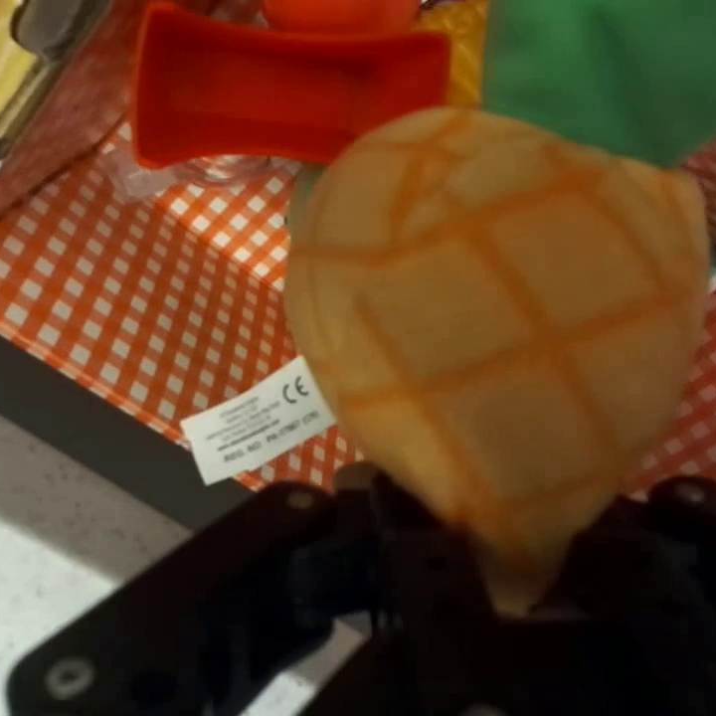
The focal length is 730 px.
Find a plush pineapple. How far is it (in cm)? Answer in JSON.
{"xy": [495, 271], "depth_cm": 10.8}
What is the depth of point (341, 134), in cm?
19.9
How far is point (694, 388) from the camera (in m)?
0.291
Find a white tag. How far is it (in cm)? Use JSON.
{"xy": [248, 429], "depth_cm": 17.1}
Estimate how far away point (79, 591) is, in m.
0.172
